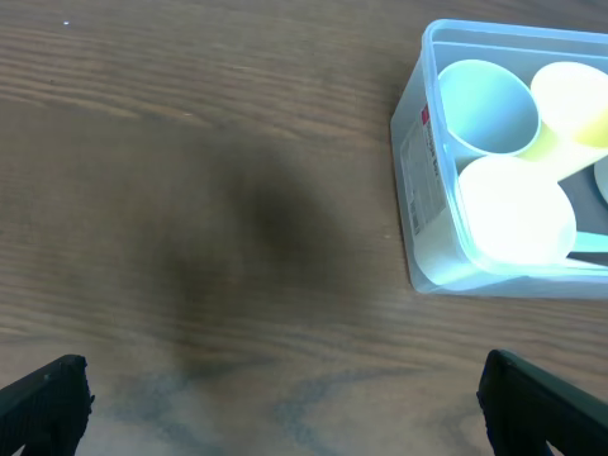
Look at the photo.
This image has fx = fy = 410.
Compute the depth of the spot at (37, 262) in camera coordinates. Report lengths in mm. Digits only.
275
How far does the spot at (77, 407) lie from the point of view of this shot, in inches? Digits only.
3.6
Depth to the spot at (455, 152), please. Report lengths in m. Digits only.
0.271
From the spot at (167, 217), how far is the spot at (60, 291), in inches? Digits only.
3.5
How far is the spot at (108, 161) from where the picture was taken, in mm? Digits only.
314
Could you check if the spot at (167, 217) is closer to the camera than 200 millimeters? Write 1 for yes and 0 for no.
0
